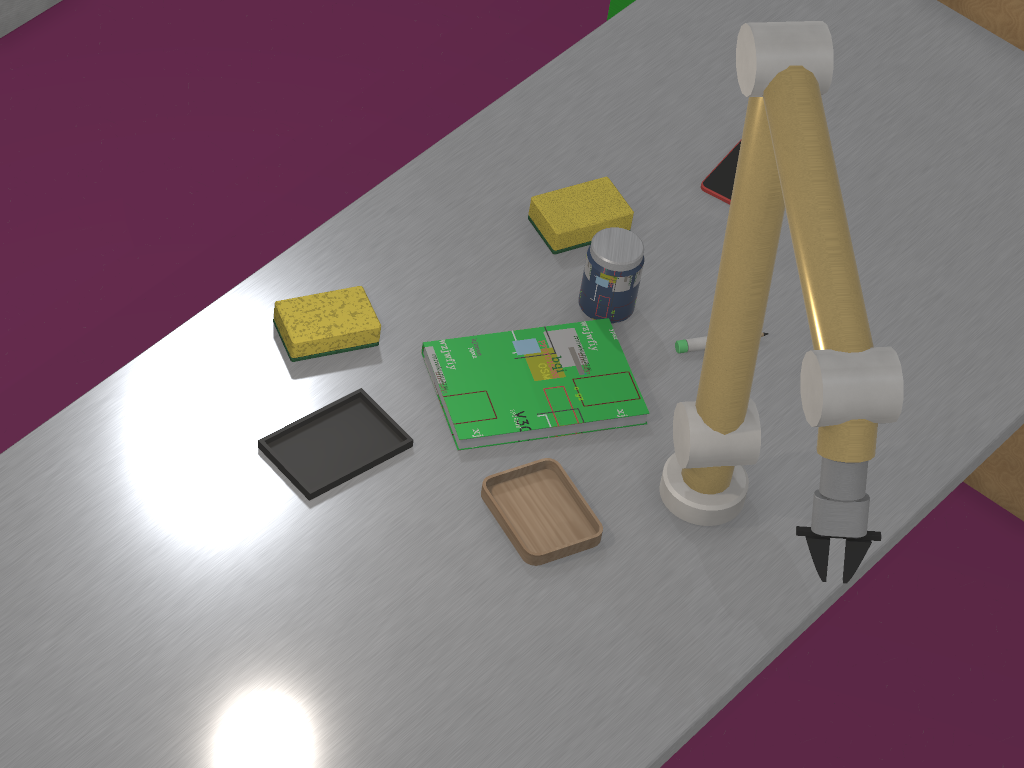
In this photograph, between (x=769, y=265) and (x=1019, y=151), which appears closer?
(x=769, y=265)

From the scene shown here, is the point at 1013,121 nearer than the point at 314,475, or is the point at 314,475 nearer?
the point at 314,475

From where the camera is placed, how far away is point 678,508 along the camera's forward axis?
3.785m

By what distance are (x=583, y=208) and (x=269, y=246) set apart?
46.48 inches

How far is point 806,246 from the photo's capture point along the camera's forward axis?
3.310 m

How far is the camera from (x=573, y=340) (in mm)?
3952

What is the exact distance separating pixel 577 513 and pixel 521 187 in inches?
21.74

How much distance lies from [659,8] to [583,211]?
0.472 meters

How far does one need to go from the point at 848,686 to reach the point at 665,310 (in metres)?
0.889

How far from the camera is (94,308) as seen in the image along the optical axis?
5.030 meters

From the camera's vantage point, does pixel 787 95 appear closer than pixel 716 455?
Yes

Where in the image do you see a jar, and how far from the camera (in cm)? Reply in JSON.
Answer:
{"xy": [612, 275], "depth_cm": 394.1}

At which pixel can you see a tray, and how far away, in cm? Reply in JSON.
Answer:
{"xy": [541, 511], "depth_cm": 377.7}

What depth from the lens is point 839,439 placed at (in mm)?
3260

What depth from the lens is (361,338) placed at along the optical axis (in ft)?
12.832

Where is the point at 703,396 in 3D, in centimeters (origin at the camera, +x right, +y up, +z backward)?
(21.6, -1.4, -369.6)

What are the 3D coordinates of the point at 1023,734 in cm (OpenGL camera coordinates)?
(73.0, -50.0, -466.6)

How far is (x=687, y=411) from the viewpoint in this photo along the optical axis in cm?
371.7

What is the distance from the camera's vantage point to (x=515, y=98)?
14.021ft
